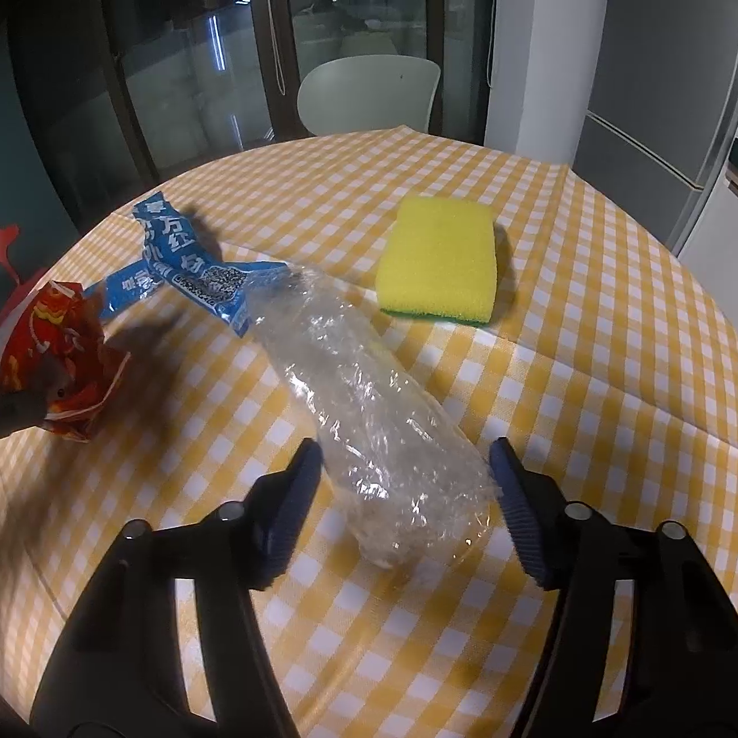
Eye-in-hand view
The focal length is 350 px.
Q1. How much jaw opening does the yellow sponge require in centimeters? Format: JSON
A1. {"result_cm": 5.9}

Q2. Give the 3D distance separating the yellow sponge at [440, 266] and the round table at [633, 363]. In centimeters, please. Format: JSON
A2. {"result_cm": 11.8}

